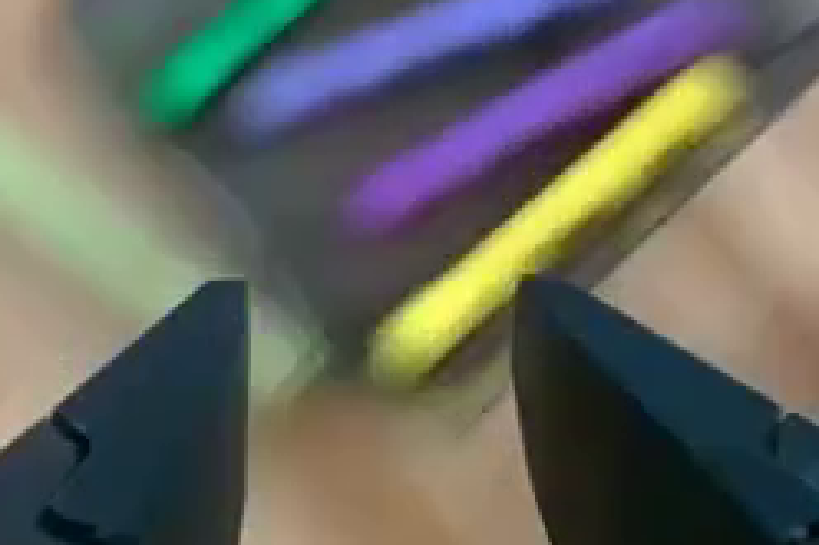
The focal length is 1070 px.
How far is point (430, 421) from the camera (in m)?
0.300
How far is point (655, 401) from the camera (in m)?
0.076
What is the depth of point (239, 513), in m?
0.094
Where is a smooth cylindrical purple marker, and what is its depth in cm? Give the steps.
Pixel: (701, 24)
Edges: (348, 212), (745, 2)
Size in pixels = sqrt((745 - 348)^2 + (212 - 2)^2) = 449 px
Physical size: about 13.4 cm
Distance from the camera = focal length * physical size / size in pixels = 1070 * 13.4 / 449 = 31.9 cm
